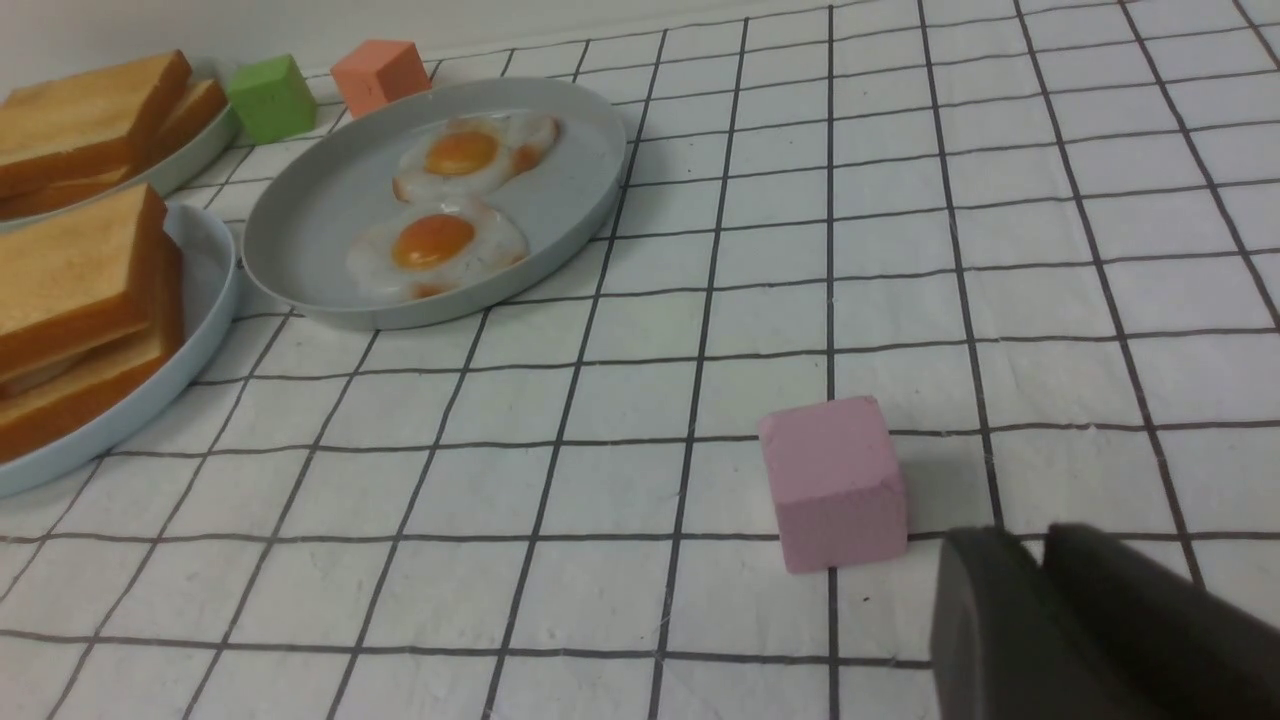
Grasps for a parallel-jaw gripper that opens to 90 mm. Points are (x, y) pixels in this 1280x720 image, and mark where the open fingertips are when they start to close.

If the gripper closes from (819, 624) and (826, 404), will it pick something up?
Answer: Yes

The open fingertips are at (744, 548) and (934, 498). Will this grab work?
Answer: Yes

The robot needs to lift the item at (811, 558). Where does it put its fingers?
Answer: [[737, 523], [931, 485]]

